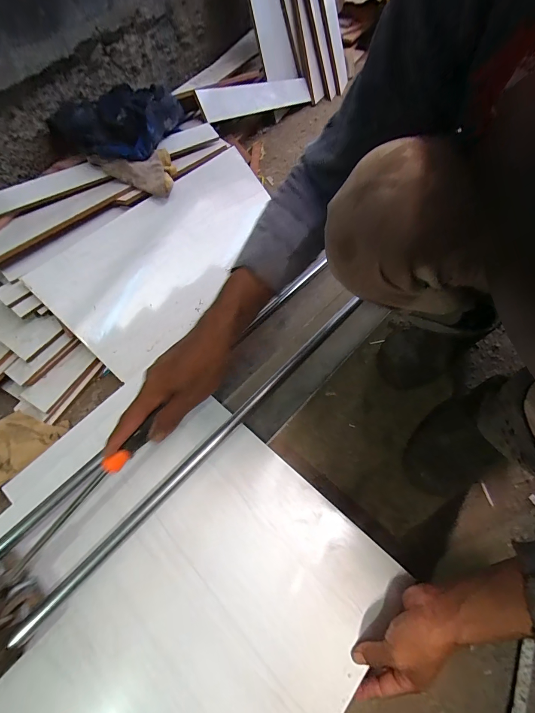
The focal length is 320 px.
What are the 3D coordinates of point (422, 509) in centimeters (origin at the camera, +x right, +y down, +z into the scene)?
(25.7, 25.4, 52.6)

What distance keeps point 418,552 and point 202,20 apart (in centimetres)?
126.0

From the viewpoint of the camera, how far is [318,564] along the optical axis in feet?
1.47

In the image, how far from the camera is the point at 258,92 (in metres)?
0.82

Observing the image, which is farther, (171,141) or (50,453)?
(171,141)

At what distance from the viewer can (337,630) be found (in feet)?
1.37

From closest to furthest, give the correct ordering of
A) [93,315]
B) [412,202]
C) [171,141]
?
[412,202], [93,315], [171,141]

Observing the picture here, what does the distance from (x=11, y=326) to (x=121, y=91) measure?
0.48 metres

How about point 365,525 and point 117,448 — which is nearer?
point 117,448

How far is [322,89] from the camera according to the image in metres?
0.99

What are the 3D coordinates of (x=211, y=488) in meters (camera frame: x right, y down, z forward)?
(-0.085, 0.200, 0.480)

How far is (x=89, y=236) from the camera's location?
1.899ft

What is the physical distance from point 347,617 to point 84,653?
337mm

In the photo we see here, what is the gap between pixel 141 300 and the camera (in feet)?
1.99

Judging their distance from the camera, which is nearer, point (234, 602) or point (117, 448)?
point (117, 448)

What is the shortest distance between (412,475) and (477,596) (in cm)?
21.4

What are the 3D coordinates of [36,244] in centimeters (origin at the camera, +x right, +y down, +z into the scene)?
(-39.4, -19.1, 54.1)

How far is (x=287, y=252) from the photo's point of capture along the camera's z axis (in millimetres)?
382

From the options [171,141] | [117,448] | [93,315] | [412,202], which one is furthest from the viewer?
[171,141]

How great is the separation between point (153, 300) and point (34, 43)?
468mm

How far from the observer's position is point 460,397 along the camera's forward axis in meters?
0.58

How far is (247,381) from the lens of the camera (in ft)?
1.88

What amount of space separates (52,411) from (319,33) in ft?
3.96
